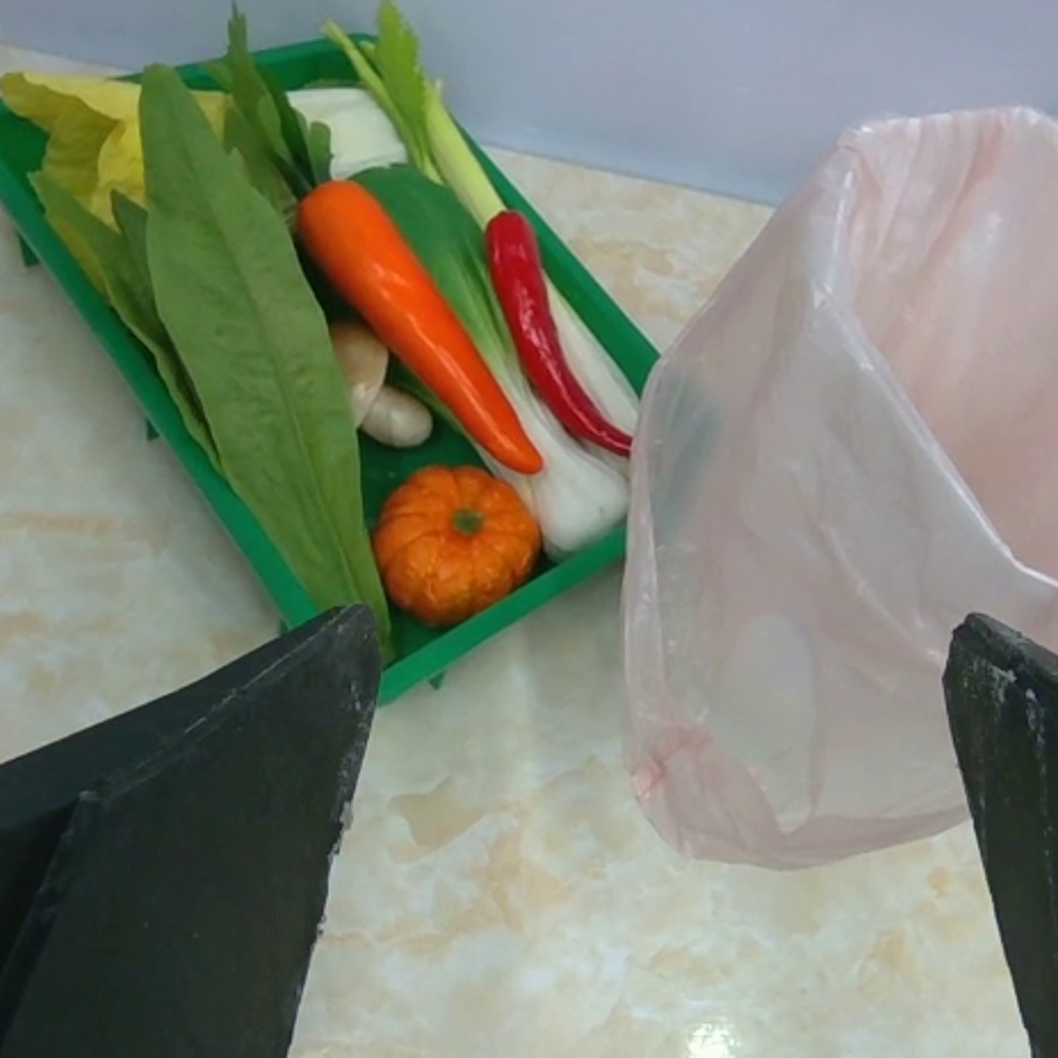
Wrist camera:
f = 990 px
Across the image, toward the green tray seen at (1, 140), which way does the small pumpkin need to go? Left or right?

left

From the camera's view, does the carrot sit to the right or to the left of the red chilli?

left

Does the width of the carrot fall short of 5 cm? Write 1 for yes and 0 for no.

1

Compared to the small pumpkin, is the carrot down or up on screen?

up

